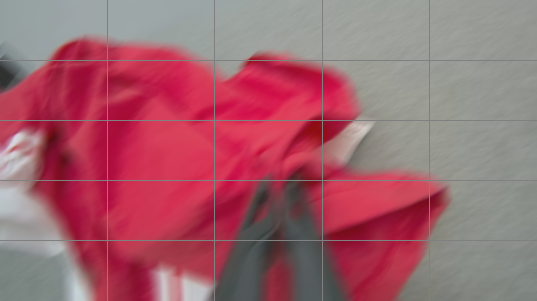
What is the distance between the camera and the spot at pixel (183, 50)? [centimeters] about 32.6 cm
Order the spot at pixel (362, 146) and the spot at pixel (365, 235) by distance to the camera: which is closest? the spot at pixel (365, 235)
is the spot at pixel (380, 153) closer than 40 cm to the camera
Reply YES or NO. YES
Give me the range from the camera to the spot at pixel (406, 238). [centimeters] about 12.7 cm
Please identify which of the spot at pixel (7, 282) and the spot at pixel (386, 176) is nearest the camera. the spot at pixel (386, 176)
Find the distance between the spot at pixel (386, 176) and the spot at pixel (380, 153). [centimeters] about 2.7 cm
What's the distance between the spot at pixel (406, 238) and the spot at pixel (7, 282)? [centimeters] about 29.1 cm
